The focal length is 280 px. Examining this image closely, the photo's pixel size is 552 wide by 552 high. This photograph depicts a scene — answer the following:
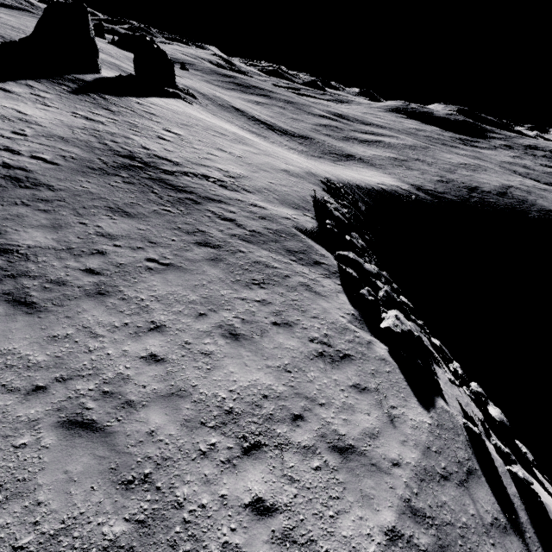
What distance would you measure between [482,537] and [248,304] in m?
8.15

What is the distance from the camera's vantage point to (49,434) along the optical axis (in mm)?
5379

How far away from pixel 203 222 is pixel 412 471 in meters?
12.0

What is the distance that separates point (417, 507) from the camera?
6.03m

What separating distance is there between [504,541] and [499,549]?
294mm

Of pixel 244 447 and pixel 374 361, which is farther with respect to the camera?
pixel 374 361

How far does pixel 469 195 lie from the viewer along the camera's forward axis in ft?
219

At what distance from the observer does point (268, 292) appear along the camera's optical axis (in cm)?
1042

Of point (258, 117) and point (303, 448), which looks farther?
point (258, 117)

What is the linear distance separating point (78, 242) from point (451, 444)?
44.2 ft

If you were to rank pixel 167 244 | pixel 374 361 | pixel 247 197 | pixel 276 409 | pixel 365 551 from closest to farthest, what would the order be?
pixel 365 551 < pixel 276 409 < pixel 374 361 < pixel 167 244 < pixel 247 197

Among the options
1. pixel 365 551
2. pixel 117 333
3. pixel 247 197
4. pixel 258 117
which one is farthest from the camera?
pixel 258 117

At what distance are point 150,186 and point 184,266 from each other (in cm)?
702

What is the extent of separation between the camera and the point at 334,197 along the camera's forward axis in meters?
26.8

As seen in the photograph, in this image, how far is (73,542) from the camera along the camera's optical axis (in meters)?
4.37

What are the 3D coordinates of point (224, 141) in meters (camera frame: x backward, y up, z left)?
(-27.91, 13.65, 5.19)

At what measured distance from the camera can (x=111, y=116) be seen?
881 inches

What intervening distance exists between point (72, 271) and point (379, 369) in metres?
10.4

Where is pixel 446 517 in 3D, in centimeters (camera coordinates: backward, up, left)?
(-613, -535, -378)

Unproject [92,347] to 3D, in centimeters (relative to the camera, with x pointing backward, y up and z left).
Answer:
(-699, -180, 464)

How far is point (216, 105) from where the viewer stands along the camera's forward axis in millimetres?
61875

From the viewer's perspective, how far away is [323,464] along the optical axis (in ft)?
20.3

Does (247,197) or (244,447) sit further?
(247,197)
